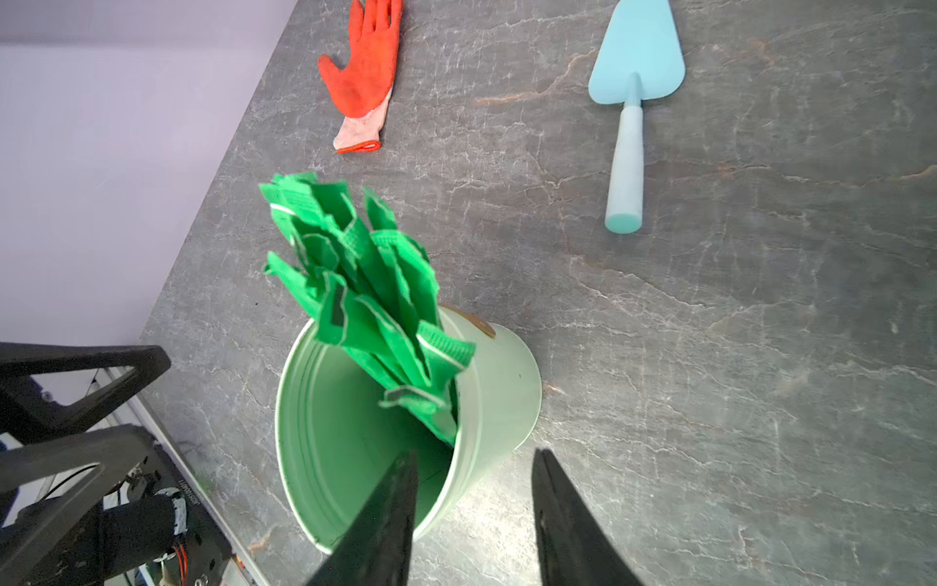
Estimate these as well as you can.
If the robot must leave behind whichever item appears nearer the bottom of the photo, which of the blue trowel seen at (x=639, y=70) or the mint-green cup seen at (x=323, y=481) does it take?
The blue trowel
Does a tool sliding straight from the blue trowel seen at (x=639, y=70) to the mint-green cup seen at (x=323, y=481) move toward the image's left edge?
Yes
On which side should I place a label so it sits over the mint-green cup seen at (x=323, y=481), right or left?
Left
In the camera image, does the blue trowel seen at (x=639, y=70) fail to be on the gripper's right?
No
